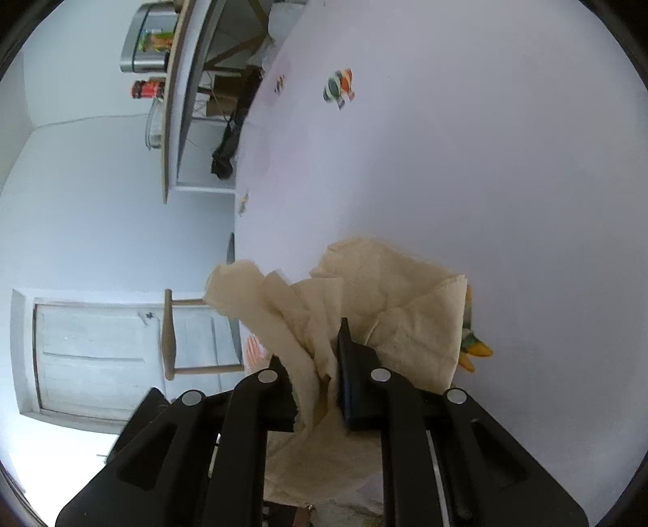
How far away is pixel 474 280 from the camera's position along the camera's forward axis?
0.071 metres

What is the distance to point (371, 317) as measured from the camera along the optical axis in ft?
0.355

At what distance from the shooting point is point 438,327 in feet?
0.264

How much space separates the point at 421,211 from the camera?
92 mm

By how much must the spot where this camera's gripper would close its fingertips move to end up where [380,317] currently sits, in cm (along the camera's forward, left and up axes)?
(-2.5, -2.4, 1.5)

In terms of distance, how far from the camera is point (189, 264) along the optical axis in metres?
1.398

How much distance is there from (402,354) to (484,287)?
1.64 inches

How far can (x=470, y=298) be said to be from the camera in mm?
72

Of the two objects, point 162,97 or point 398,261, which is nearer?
point 398,261

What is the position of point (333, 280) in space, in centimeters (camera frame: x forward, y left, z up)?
(12.3, -0.5, -0.6)

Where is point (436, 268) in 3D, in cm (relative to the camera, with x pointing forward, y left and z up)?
(8.5, -4.2, 0.0)

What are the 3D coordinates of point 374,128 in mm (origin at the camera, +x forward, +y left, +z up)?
(116, -28, 74)

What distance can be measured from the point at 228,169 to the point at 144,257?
789 millimetres

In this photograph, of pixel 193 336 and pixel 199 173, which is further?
pixel 193 336

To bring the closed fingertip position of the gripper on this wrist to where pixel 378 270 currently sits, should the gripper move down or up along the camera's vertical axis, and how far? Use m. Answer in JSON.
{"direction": "up", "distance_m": 0.035}

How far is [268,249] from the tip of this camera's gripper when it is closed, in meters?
0.159

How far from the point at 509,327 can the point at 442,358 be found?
0.027 metres

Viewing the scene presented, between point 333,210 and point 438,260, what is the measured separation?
3.22 inches

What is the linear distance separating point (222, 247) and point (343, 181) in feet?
5.067

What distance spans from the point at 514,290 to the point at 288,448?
0.097 meters

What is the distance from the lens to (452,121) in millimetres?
75

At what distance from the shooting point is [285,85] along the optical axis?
0.840 feet

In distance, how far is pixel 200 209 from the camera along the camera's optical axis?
4.984 ft

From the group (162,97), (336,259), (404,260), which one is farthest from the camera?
(162,97)

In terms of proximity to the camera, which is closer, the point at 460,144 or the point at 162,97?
the point at 460,144

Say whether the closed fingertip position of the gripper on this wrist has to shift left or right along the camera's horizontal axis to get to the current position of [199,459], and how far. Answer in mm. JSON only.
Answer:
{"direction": "left", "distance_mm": 36}

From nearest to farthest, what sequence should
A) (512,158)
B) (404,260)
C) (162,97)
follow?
(512,158)
(404,260)
(162,97)
